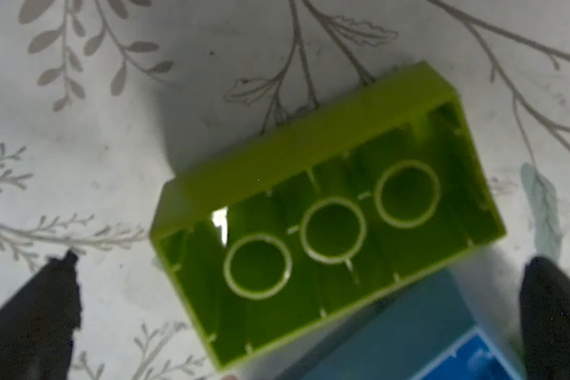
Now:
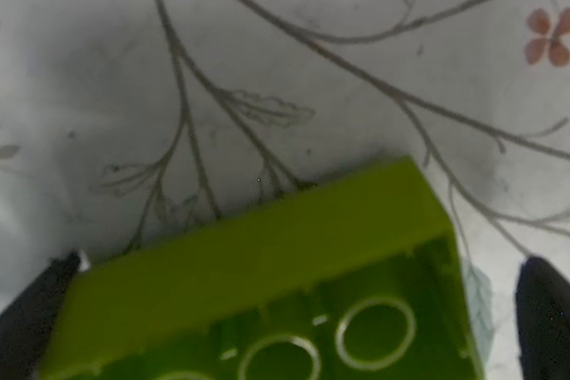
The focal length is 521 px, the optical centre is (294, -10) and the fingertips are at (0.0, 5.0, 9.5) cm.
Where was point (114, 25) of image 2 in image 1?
out of view
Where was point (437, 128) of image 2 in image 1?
[500, 47]
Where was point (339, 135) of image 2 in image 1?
[419, 53]
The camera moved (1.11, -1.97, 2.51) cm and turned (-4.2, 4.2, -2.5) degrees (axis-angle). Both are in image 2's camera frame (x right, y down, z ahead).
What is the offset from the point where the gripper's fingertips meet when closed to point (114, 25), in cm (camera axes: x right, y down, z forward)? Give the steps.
Same point in image 1: out of view, so can't triangulate
Depth by eye ≈ 8.6 cm
Right of the camera = (x - centre x) × depth / focal length = (114 - 294) × 8.6 / 521 = -3.0 cm
Down from the camera = (y - centre y) × depth / focal length = (25 - (-10)) × 8.6 / 521 = 0.6 cm
From the fingertips = (right, down, depth) - fingertips = (-3.0, 0.6, 8.6) - (0.0, 5.0, 9.5) = (-3.0, -4.4, -0.9) cm
Would the fingertips close on that exact spot? no
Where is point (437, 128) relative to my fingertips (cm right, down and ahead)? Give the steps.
Same point in image 1: (500, 47)
Lens distortion: small
Corrected for the turn = (500, 47) rotated by (4.2, -4.2, 2.5) degrees = (454, 15)
Shift in y = 15 - 128 = -113 px
Pixels from centre = 15 - (-10) = 25 px
Depth = (focal length × move down - pixels from centre × move ahead) / shift = (521 × (-1.97) - 25 × 2.51) / (-113) = (-1026.37 - 62.75) / (-113) = -1089.12 / (-113) = 9.6 cm
Right of the camera ≈ 2.6 cm
Down from the camera ≈ 2.4 cm
From the fingertips = (right, down, depth) - fingertips = (2.6, 2.4, 9.6) - (0.0, 5.0, 9.5) = (2.6, -2.6, 0.1) cm
Would the fingertips close on that exact spot? no
